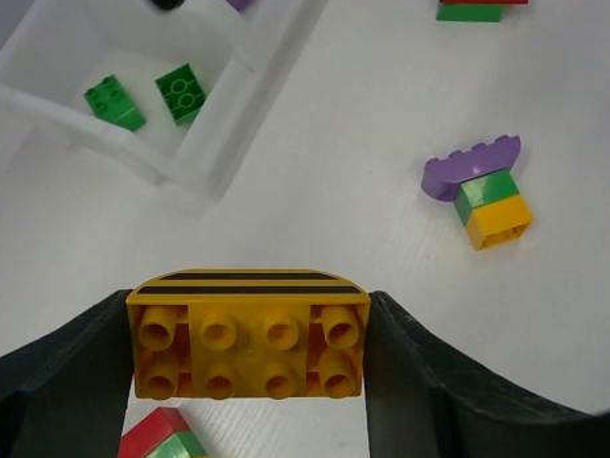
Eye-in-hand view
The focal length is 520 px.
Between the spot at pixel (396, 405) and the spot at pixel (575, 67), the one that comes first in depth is the spot at pixel (396, 405).
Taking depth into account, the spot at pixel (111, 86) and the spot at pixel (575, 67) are 355 mm apart.
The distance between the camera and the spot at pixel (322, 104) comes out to 410 mm.
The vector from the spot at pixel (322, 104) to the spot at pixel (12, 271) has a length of 280 mm.
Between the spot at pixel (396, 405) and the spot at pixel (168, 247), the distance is 310 mm.
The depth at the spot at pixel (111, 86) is 414 mm.
